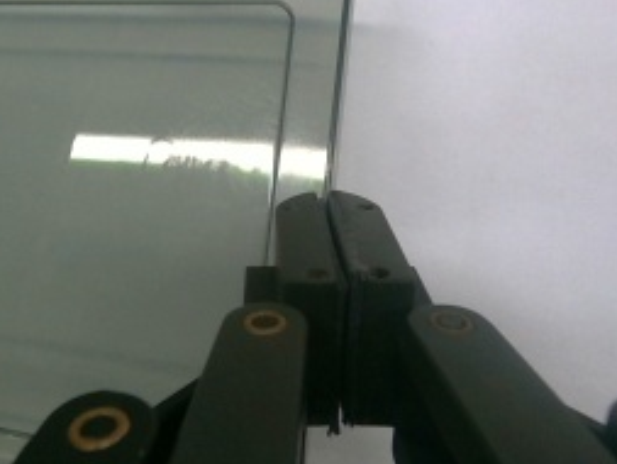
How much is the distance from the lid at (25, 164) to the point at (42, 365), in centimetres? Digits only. 6.0
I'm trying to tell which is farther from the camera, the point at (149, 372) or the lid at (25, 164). lid at (25, 164)
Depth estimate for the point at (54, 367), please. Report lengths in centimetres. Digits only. 14.0
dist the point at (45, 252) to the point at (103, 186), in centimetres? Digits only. 2.6
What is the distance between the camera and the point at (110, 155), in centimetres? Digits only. 14.6
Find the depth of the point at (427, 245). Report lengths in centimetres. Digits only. 14.1
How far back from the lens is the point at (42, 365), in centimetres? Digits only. 14.1
